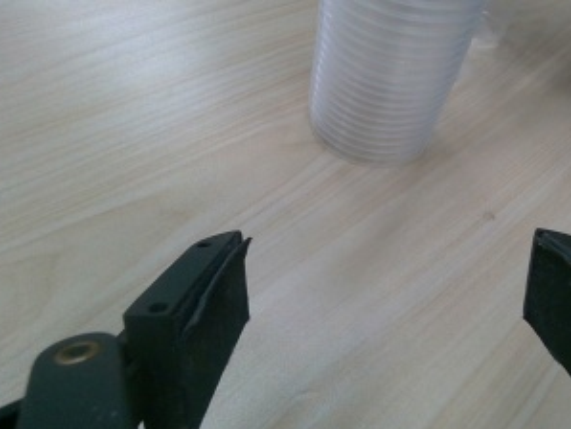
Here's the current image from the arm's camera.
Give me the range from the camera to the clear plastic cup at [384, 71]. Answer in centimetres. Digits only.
18

